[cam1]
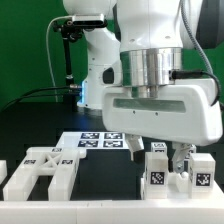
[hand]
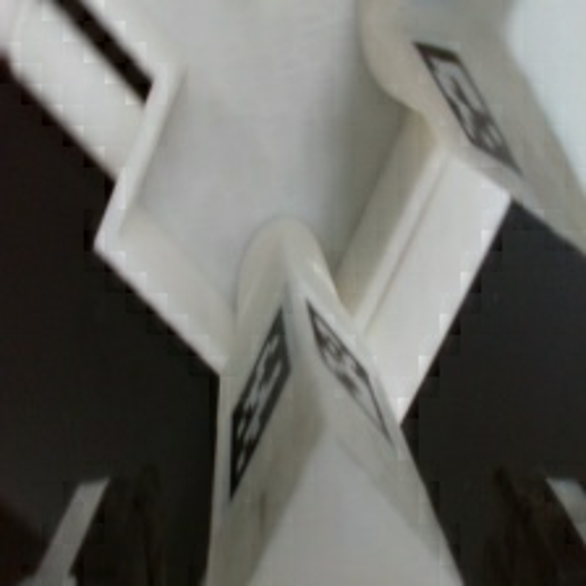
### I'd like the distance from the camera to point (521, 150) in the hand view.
2.8 inches

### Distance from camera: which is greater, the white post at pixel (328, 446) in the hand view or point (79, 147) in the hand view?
point (79, 147) in the hand view

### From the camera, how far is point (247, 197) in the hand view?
5.6 inches

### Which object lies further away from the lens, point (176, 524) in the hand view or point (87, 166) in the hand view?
point (176, 524) in the hand view

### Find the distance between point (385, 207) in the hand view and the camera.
5.3 inches

